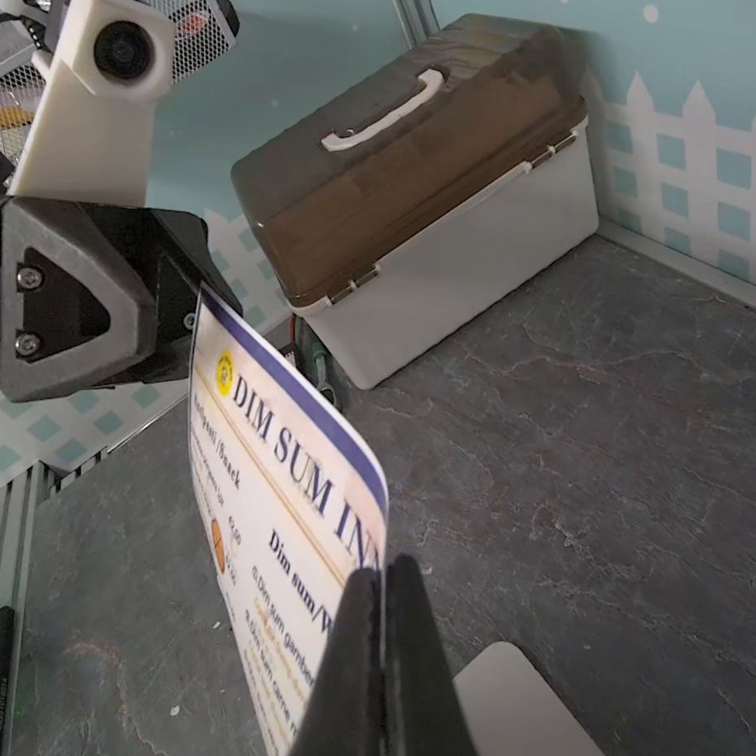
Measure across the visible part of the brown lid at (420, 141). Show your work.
Actual size ≈ 31.0 cm
Edges: (261, 244), (564, 49)
Size in the image = √((564 - 261)² + (244 - 49)²) = 360 px
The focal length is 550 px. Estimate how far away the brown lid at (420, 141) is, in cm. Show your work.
Distance from the camera = focal length · actual size / size in the image = 550 · 31.0 / 360 = 47.4 cm
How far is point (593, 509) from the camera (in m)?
0.405
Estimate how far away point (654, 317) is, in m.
0.497
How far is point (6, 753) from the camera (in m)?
0.465
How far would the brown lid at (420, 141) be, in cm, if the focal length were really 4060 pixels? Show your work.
Distance from the camera = focal length · actual size / size in the image = 4060 · 31.0 / 360 = 349.6 cm
